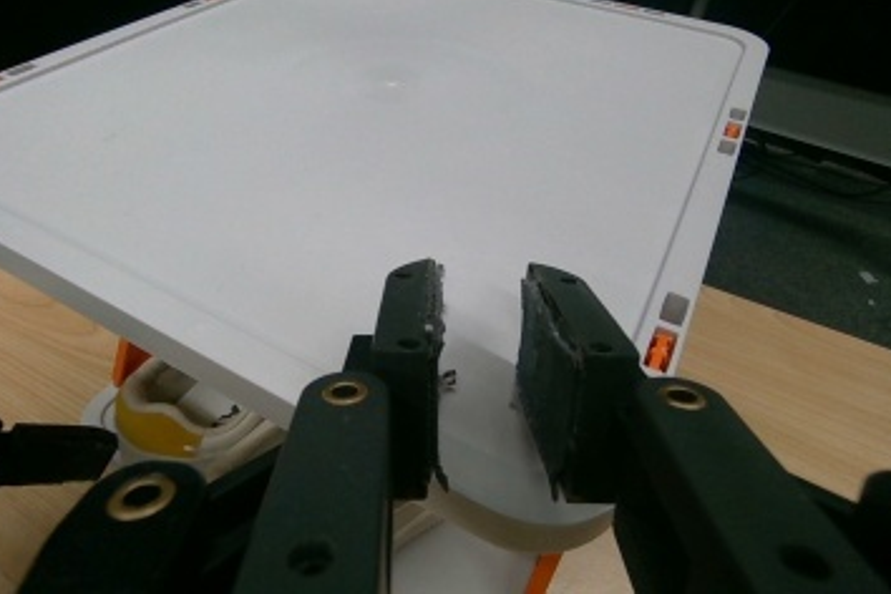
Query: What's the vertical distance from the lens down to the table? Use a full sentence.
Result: The lens's height over the table is 0.261 m.
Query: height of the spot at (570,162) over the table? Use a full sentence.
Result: The spot at (570,162) is 0.162 m above the table.
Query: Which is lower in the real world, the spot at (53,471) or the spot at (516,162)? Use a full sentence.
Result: The one that's lower is the spot at (53,471).
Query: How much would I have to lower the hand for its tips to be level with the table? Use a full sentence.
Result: The tool tip's height over the table is 0.176 m.
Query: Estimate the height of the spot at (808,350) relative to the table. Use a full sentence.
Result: Relative to the table, the height of the spot at (808,350) is 0.000 m.
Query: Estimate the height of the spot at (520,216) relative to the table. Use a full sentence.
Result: Relative to the table, the height of the spot at (520,216) is 0.161 m.
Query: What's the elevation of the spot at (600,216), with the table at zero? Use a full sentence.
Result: Relative to the table, the height of the spot at (600,216) is 0.162 m.
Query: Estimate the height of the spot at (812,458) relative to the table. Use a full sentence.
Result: Measured up from the table, the spot at (812,458) is at 0.000 m.
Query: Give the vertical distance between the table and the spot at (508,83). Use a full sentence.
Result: The spot at (508,83) is 0.163 m above the table.
